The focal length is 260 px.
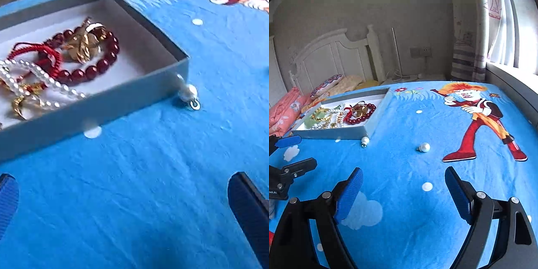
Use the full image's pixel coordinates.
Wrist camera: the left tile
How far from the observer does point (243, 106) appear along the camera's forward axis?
7.61 inches

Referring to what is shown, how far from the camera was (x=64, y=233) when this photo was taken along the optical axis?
0.138 meters

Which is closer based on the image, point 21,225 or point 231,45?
point 21,225

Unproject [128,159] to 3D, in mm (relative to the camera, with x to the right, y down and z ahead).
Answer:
(-4, 16, 168)

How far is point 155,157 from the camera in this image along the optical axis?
0.169m

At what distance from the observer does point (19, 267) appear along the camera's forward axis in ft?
0.407

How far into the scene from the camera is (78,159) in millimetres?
168

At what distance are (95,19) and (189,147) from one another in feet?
0.624

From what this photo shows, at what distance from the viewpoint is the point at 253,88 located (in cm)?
20.5

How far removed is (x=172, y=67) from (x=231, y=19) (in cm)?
16.5

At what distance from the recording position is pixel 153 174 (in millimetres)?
161

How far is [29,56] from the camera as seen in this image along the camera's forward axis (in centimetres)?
23.7

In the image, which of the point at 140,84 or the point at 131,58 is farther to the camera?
the point at 131,58

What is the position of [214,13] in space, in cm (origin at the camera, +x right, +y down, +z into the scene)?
(10.0, -14.6, 28.9)

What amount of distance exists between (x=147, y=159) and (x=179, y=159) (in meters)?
0.020

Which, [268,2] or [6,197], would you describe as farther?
[268,2]

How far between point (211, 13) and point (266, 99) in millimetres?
150
